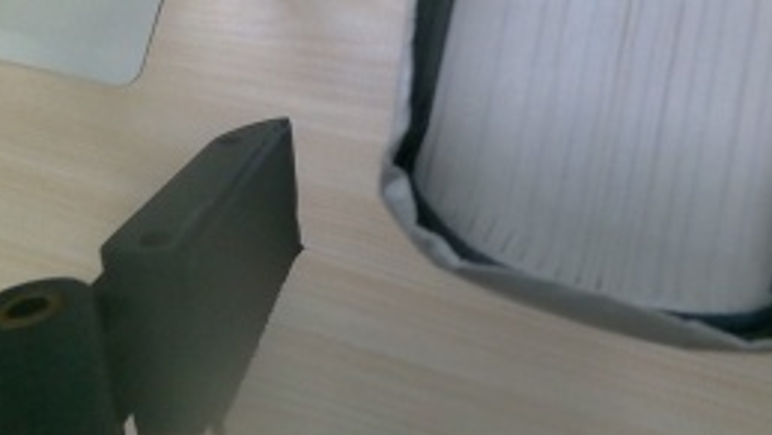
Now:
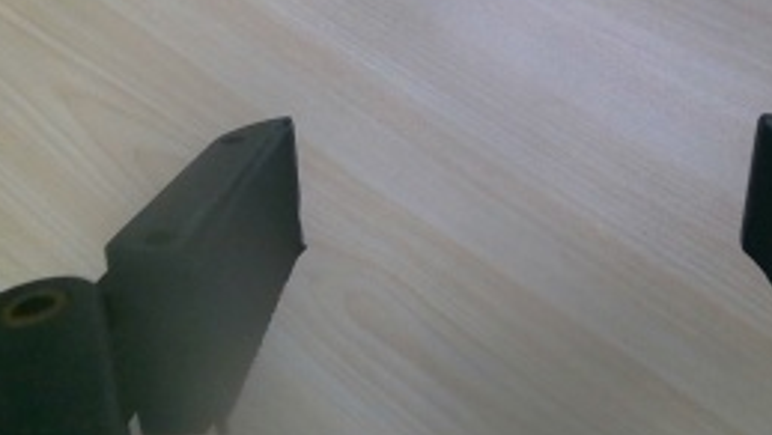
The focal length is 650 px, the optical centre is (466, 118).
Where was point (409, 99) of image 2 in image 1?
[114, 195]
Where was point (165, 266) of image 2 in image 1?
on the gripper
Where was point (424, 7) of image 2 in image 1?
[108, 120]
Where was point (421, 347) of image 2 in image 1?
hidden
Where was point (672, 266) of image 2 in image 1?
[331, 258]
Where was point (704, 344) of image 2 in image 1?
[366, 306]
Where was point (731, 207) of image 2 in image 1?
[361, 203]
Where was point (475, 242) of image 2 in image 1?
hidden
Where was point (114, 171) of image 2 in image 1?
out of view
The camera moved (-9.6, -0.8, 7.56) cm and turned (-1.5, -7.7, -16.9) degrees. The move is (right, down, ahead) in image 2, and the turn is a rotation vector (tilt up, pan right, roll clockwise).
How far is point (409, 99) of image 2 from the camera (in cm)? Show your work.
Match in image 1: (114, 195)
Lens distortion: small
Corrected for the turn = (114, 195) rotated by (1.5, 7.7, 16.9) degrees = (215, 87)
Disparity in x = 215 − 409 = -194 px
Pixels from centre = 215 − 466 = -251 px
Depth = (focal length × move right − pixels from centre × move ahead) / disparity = (650 × (-9.6) − (-251) × 7.56) / (-194) = (-6240 − (-1897.56)) / (-194) = -4342.44 / (-194) = 22.4 cm
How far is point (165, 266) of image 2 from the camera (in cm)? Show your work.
Match in image 1: it moves with the camera, so can't triangulate
Depth by eye ≈ 6.4 cm
